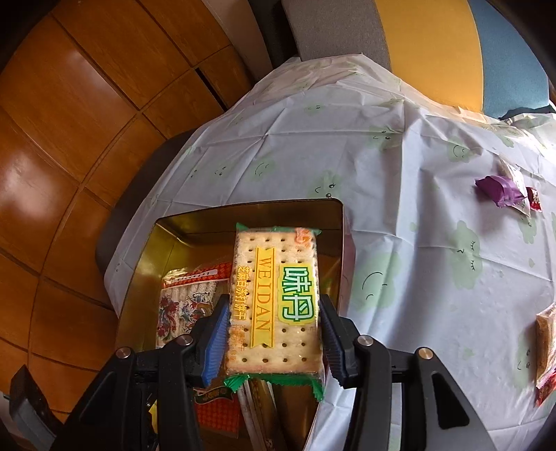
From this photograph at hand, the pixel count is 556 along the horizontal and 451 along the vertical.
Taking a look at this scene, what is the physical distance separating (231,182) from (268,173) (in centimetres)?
6.9

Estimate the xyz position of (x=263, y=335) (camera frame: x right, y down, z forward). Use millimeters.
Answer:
(-4, 46, 99)

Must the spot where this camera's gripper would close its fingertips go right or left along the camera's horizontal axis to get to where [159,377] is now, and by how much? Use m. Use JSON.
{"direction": "left", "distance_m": 0.039}

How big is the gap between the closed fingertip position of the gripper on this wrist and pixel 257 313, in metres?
0.025

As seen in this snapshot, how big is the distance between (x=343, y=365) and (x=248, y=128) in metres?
0.458

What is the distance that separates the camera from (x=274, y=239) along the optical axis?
130mm

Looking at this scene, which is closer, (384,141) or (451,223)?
(451,223)

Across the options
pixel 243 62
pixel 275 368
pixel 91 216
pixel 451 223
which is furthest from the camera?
pixel 243 62

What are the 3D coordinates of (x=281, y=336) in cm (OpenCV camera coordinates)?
(0.4, 4.7, 9.8)

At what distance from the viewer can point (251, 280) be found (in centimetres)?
11.6

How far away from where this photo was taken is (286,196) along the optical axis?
27.2 cm

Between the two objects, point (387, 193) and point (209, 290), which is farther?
point (209, 290)

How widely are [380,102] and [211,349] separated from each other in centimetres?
44.5

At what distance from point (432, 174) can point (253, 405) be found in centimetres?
30.9

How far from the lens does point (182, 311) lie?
23.6 cm

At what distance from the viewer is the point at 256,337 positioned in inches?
3.88

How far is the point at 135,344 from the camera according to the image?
0.248 meters

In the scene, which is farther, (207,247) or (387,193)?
(207,247)

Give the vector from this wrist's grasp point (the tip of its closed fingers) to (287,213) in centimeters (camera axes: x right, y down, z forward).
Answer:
(1.4, -6.5, 8.4)

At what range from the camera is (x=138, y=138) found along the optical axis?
0.683 m

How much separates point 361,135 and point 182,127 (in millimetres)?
889

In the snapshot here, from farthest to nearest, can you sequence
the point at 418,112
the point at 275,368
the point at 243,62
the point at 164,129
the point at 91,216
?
the point at 243,62, the point at 164,129, the point at 91,216, the point at 418,112, the point at 275,368

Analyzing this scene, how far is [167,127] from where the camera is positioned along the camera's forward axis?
0.779m

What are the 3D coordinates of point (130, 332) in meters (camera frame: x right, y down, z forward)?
(-0.211, 0.135, 0.245)

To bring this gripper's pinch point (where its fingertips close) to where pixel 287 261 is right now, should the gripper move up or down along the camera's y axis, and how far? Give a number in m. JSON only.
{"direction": "up", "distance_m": 0.026}

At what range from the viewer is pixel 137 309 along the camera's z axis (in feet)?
0.864

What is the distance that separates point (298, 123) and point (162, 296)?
361 mm
